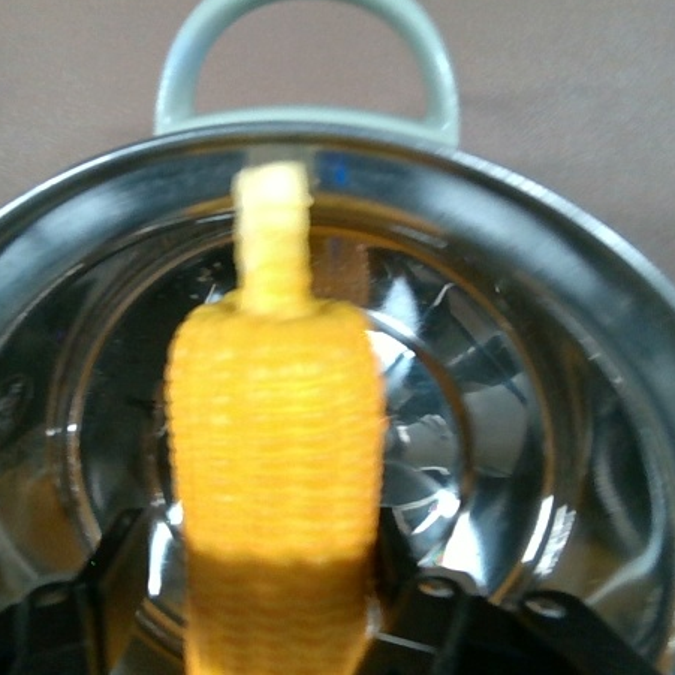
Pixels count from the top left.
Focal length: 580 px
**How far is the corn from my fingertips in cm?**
5.6

